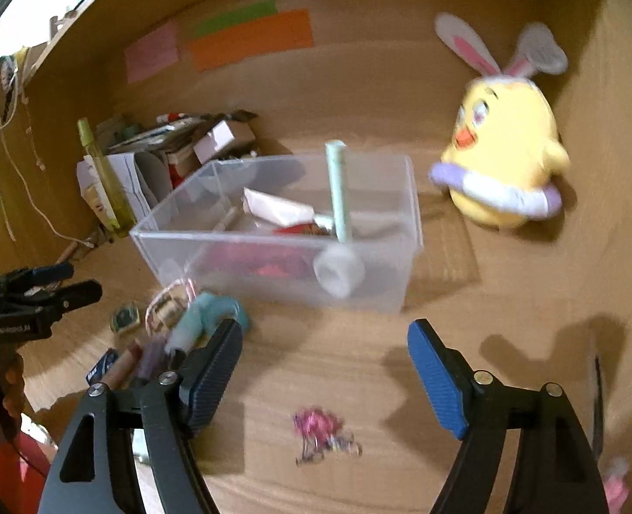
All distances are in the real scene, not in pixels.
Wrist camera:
Question: Straight-line distance, pixel 345,388 to pixel 347,403?
Answer: approximately 0.4 inches

Question: How far does pixel 387,222 lie from the point of view of this shot?
Answer: approximately 11.9 inches

Question: How far is pixel 491,387 from me, looking through this camera?
Answer: approximately 2.4 inches

Question: Check which of pixel 345,388 and pixel 464,75 is farther from the camera.
Answer: pixel 464,75

Question: From where this photo was taken, how far away is pixel 294,196?
Answer: approximately 13.2 inches

Question: Say how far pixel 294,196 is from pixel 387,222.
Answer: approximately 4.8 inches

Question: How much more depth does pixel 347,403 have than pixel 344,481?
Answer: approximately 1.6 inches

Question: What distance is there between pixel 464,75 and pixel 491,387?
Answer: approximately 14.9 inches

